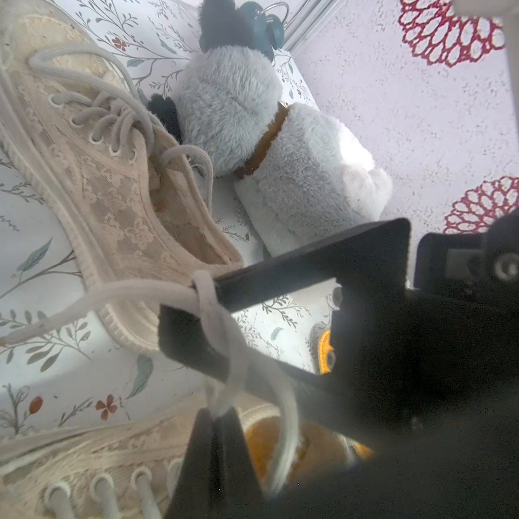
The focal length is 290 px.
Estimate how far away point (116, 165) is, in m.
0.159
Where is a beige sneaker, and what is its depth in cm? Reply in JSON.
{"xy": [97, 155], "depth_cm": 16.0}
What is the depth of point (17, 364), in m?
0.152
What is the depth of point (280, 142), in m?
0.258
